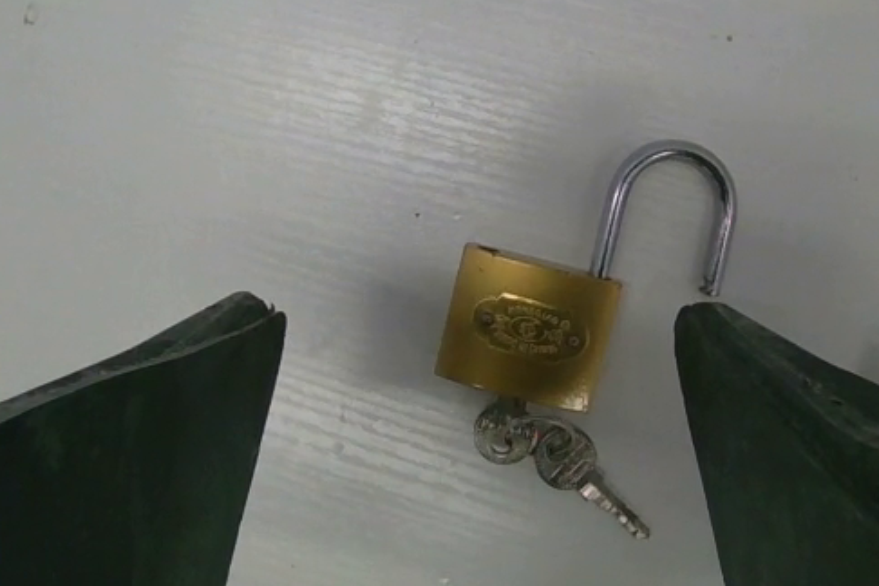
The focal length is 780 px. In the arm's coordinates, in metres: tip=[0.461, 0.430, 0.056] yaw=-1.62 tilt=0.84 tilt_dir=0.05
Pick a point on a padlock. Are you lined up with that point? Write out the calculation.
Padlock: at (534, 308)
Spot straight below the gripper: (488, 289)
Error right in the picture ≈ 0.010 m
Error up in the picture ≈ -0.004 m
Picture right, in the arm's axes = (cos(yaw), sin(yaw)) = (cos(-1.62), sin(-1.62)) = (-0.049, -0.999)
Picture up, in the arm's axes = (-sin(yaw), cos(yaw)) = (0.999, -0.049)
Move = error right × picture right + error up × picture up = 0.010 × (-0.049, -0.999) + (-0.004) × (0.999, -0.049) = (-0.004, -0.010) m
New position = tip + move = (0.461, 0.430) + (-0.004, -0.010) = (0.457, 0.420) m
Distance to move = √((-0.004)² + (-0.010)²) = 0.011 m
Lined up (within 0.02 m)? 0.011 < 0.02, so yes
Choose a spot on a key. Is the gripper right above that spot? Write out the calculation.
Key: at (565, 453)
Spot straight below the gripper: (488, 289)
Error right in the picture ≈ 0.018 m
Error up in the picture ≈ -0.040 m
Picture right, in the arm's axes = (cos(yaw), sin(yaw)) = (cos(-1.62), sin(-1.62)) = (-0.049, -0.999)
Picture up, in the arm's axes = (-sin(yaw), cos(yaw)) = (0.999, -0.049)
Move = error right × picture right + error up × picture up = 0.018 × (-0.049, -0.999) + (-0.040) × (0.999, -0.049) = (-0.041, -0.016) m
New position = tip + move = (0.461, 0.430) + (-0.041, -0.016) = (0.420, 0.414) m
Distance to move = √((-0.041)² + (-0.016)²) = 0.044 m
Lined up (within 0.02 m)? 0.044 ≥ 0.02, so no
